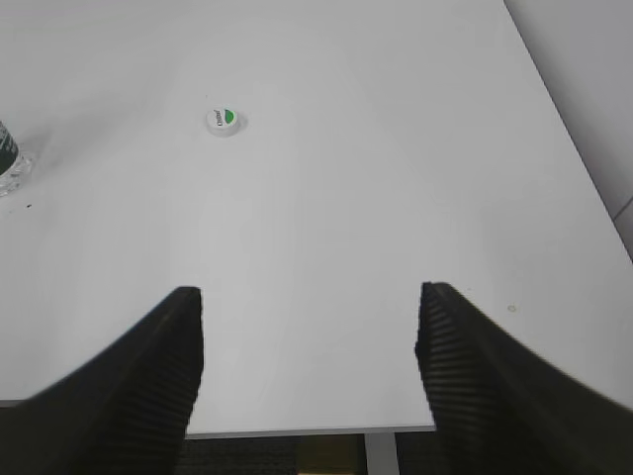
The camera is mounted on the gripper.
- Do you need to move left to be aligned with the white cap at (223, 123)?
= Yes
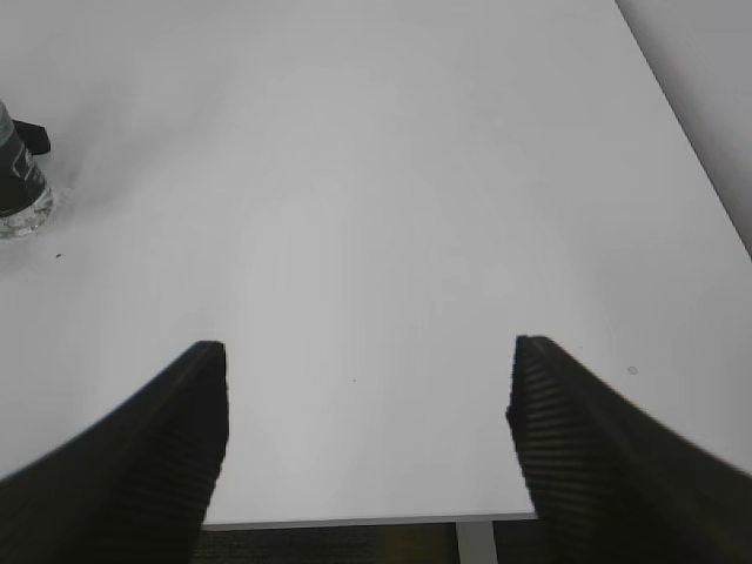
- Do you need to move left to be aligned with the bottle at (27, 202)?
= Yes
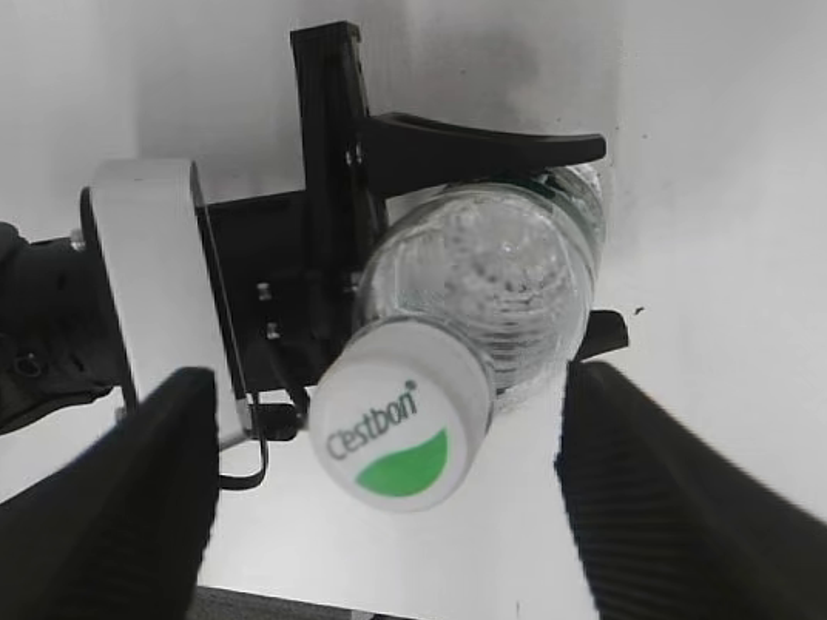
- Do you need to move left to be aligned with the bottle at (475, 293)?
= No
